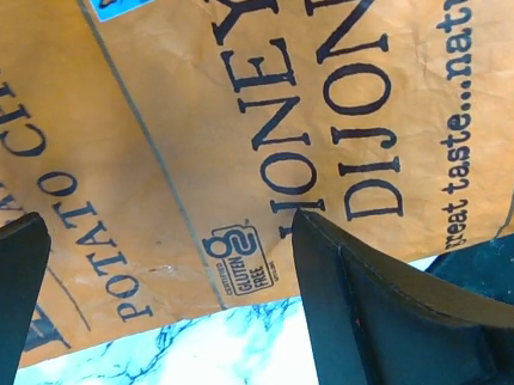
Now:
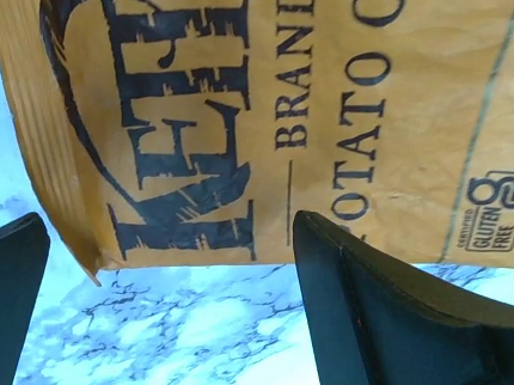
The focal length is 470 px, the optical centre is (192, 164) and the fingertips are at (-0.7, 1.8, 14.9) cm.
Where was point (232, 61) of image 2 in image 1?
out of view
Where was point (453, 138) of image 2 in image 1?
[165, 213]
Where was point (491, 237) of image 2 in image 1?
[249, 280]
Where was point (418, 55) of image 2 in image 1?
[88, 164]
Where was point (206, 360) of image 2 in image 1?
out of view
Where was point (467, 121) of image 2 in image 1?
[166, 198]
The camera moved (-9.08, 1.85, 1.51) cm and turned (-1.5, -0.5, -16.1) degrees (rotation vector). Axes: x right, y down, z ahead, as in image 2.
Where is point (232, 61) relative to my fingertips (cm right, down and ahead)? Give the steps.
Match in image 1: out of view, so can't triangulate
Depth ≈ 13.5 cm
Right of the camera = (x − centre x) × depth / focal length = (232 − 192) × 13.5 / 470 = 1.1 cm
Down from the camera = (y − centre y) × depth / focal length = (61 − 164) × 13.5 / 470 = -3.0 cm
Offset = (right, down, depth) − fingertips = (1.1, -3.0, 13.5) − (-0.7, 1.8, 14.9) = (1.8, -4.8, -1.4) cm
Between the fingers? no
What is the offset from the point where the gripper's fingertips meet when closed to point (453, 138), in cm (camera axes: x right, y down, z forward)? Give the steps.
Match in image 1: (165, 213)
Lens distortion: small
With the camera's turn undone = (165, 213) rotated by (1.5, 0.5, 16.1) degrees = (158, 192)
Parallax in x = 158 − 453 = -295 px
Pixels from centre = 158 − 192 = -34 px
Depth = (focal length × move right − pixels from centre × move ahead) / parallax = (470 × (-9.08) − (-34) × 1.51) / (-295) = (-4267.6 − (-51.34)) / (-295) = -4216.26 / (-295) = 14.3 cm
Right of the camera = (x − centre x) × depth / focal length = (453 − 192) × 14.3 / 470 = 7.9 cm
Down from the camera = (y − centre y) × depth / focal length = (138 − 164) × 14.3 / 470 = -0.8 cm
Offset = (right, down, depth) − fingertips = (7.9, -0.8, 14.3) − (-0.7, 1.8, 14.9) = (8.6, -2.6, -0.6) cm
Between the fingers? no
